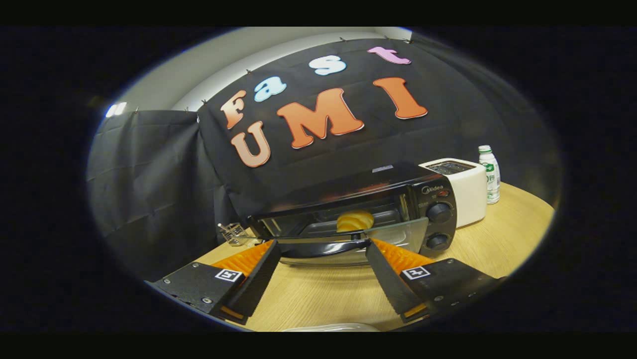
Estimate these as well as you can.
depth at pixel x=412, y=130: 583 mm
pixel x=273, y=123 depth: 731 mm
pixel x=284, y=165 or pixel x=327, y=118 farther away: Pixel x=284, y=165
